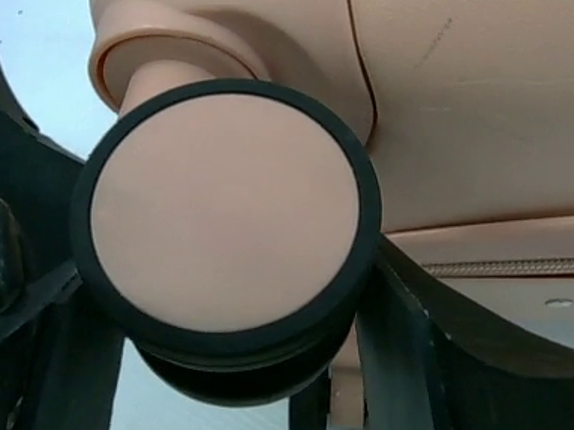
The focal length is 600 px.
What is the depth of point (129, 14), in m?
0.16
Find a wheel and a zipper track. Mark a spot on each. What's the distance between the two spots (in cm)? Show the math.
Wheel: pixel (225, 206), depth: about 11.0 cm
Zipper track: pixel (462, 271), depth: about 20.4 cm
Offset in the image plane: about 8.1 cm
Depth offset = 20.4 - 11.0 = 9.4 cm
Distance = sqrt(offset in the image plane^2 + depth offset^2) = sqrt(8.1^2 + 9.4^2) = 12.4 cm
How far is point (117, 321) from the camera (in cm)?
9.8
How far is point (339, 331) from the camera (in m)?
0.11
